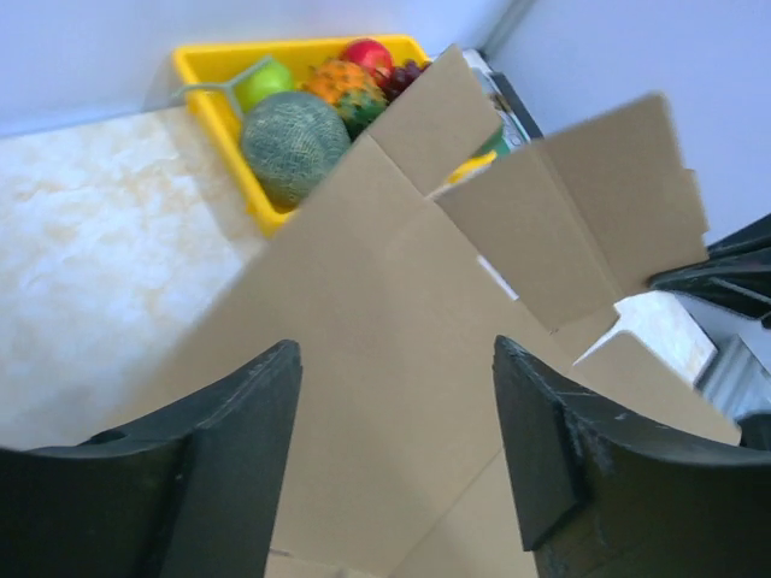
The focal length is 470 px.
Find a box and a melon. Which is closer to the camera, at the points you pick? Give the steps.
Box: pixel (374, 277), depth ≈ 27.1 cm
Melon: pixel (295, 137), depth ≈ 46.9 cm
Comparison: 27.1 < 46.9
Closer to the camera: box
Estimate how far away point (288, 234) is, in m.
0.235
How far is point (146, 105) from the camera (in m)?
0.545
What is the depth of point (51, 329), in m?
0.409
